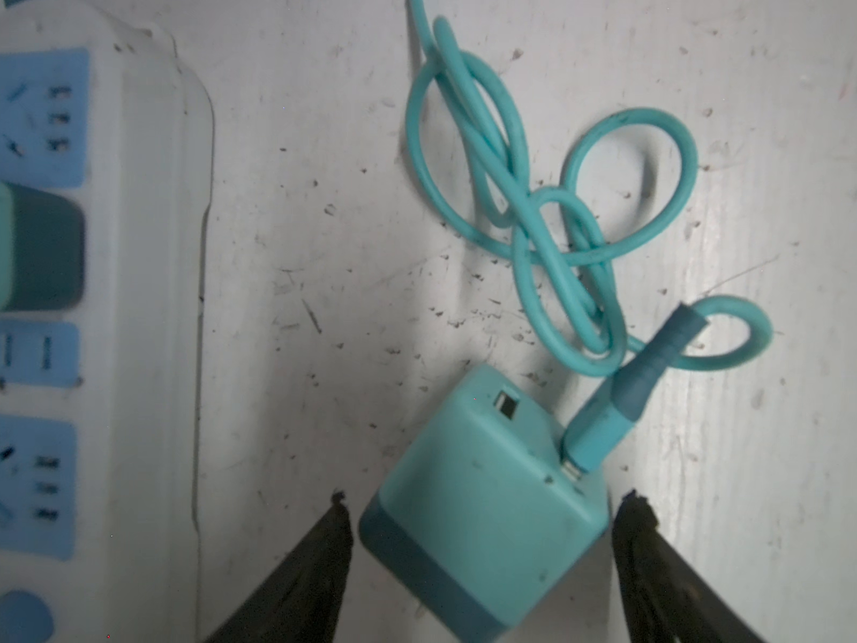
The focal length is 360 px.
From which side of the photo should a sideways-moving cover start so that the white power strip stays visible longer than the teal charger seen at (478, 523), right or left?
Right.
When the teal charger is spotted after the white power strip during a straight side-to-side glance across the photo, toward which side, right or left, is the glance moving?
Right.
